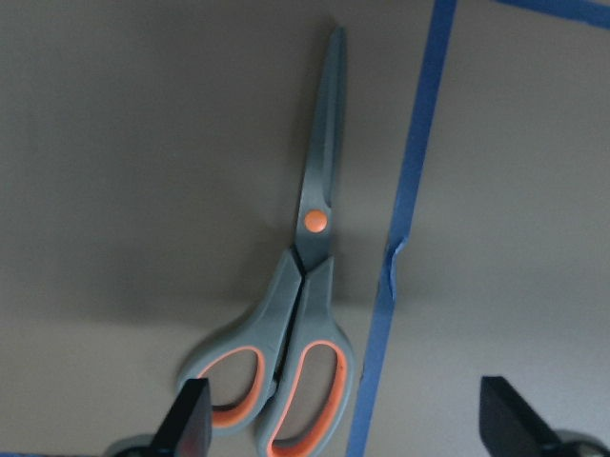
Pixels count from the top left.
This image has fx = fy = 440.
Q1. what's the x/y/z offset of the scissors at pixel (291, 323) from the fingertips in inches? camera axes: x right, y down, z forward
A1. (-0.8, -0.6, 1.8)

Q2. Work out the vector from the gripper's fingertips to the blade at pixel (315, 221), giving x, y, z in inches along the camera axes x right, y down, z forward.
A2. (-0.4, -2.4, 1.4)

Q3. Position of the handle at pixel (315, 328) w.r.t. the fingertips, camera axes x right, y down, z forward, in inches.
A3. (-0.4, -0.5, 1.7)

